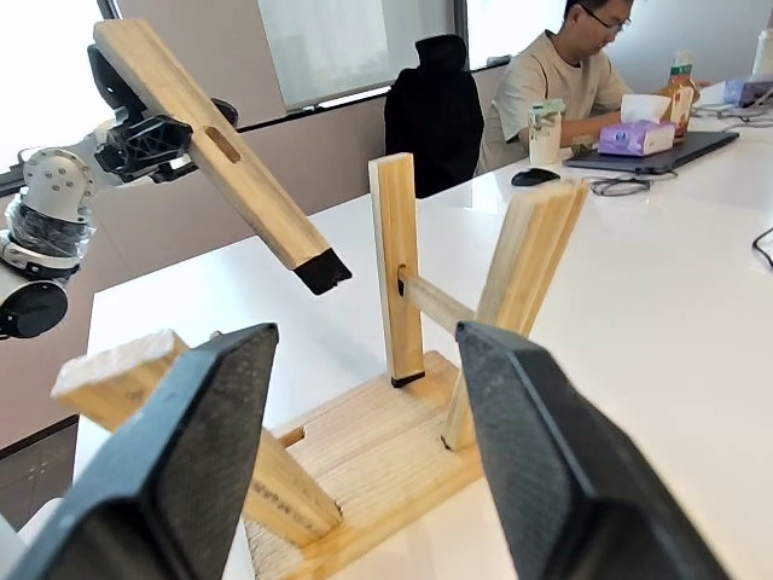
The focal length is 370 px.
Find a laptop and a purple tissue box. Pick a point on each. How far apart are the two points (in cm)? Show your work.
Laptop: at (698, 144), depth ≈ 80.1 cm
Purple tissue box: at (634, 139), depth ≈ 81.3 cm
Gap in the image plane ≈ 13.7 cm
Depth gap = 81.3 − 80.1 = 1.2 cm
Total distance = √(gap in the image plane² + depth gap²) = √(13.7² + 1.2²) = 13.8 cm
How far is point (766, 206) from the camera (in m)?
0.558
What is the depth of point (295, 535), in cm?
23.3
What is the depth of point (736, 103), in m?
1.033
